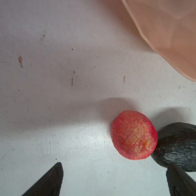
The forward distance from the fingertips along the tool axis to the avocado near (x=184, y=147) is 1.8 inches.
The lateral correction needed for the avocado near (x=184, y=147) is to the right.
